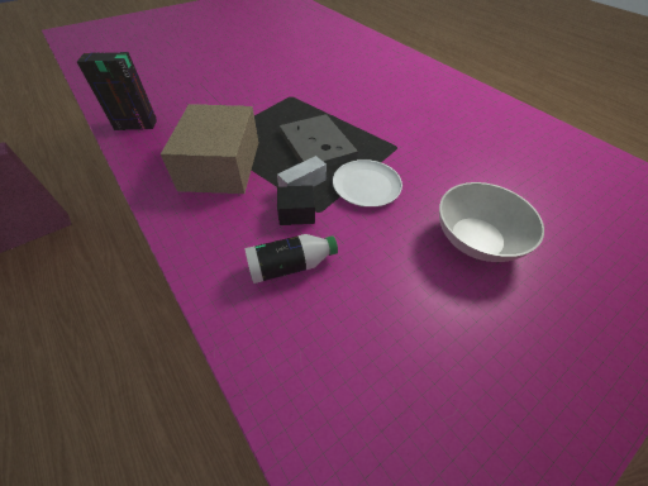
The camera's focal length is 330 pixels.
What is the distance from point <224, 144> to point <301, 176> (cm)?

14.9 cm

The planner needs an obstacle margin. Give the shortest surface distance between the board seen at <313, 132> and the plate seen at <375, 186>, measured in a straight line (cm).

1.9 cm

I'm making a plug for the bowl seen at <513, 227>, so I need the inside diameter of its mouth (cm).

15.5 cm

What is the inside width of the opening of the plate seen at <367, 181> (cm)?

13.2 cm

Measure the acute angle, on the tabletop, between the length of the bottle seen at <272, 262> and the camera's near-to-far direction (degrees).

71 deg

